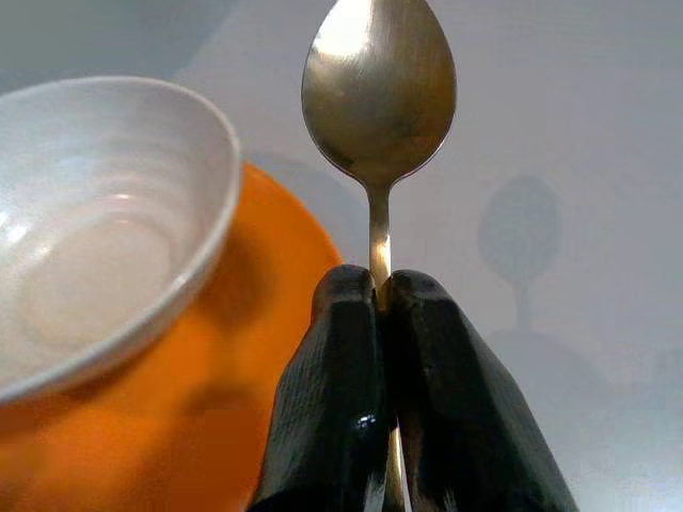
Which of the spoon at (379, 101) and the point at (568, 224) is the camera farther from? the point at (568, 224)
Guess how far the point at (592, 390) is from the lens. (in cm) about 15.0 centimeters
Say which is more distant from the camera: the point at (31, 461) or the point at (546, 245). the point at (546, 245)
